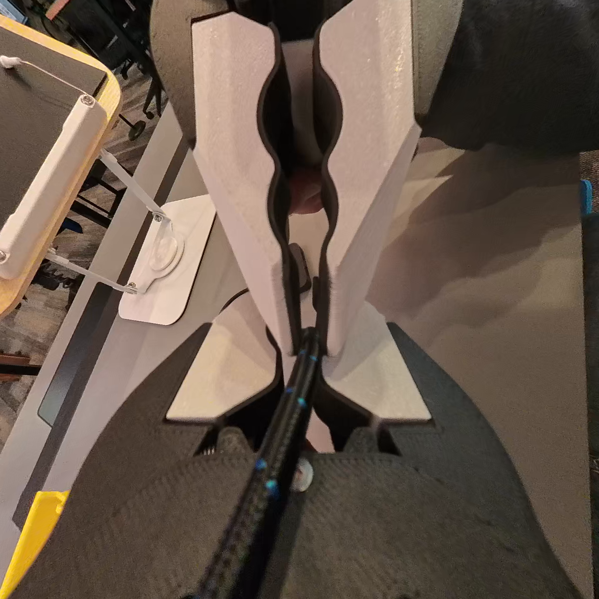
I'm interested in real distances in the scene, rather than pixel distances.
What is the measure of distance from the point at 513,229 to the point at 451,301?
0.079 metres

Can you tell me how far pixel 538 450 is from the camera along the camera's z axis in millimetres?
164

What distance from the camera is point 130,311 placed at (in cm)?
41.6

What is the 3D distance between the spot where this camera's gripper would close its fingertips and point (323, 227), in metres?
0.177

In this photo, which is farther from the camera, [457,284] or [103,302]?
[103,302]

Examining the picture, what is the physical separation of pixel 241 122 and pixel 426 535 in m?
0.099

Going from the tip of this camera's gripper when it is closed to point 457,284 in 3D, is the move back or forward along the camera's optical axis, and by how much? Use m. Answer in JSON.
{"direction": "forward", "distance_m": 0.074}

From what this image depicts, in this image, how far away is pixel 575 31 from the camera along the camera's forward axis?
13.2 centimetres

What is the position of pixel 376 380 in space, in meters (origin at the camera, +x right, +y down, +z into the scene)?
(0.022, 0.023, 0.072)

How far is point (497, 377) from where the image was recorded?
0.185 metres

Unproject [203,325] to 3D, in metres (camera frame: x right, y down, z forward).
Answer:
(-0.036, 0.010, 0.093)

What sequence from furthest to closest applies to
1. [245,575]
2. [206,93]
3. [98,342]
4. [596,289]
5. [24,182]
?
[98,342]
[24,182]
[596,289]
[206,93]
[245,575]

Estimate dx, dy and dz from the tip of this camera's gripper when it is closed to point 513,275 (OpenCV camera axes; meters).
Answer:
(0.171, -0.009, 0.058)

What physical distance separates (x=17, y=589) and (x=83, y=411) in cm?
47.2

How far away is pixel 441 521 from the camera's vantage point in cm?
4.3

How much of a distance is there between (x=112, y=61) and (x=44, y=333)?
2316 mm

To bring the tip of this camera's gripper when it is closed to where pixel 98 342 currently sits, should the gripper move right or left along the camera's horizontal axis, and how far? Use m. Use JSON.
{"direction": "left", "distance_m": 0.346}

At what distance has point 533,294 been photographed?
0.191m

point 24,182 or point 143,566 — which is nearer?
point 143,566

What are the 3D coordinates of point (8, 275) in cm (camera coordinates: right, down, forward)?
(-27.3, -2.2, 23.5)

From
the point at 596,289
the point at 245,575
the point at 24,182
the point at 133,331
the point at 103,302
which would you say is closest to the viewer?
the point at 245,575

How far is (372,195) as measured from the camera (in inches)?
2.45

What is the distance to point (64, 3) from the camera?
1582 mm

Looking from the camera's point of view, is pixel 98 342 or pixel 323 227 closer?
pixel 323 227

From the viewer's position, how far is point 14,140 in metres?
0.256

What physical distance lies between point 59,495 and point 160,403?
26.4cm
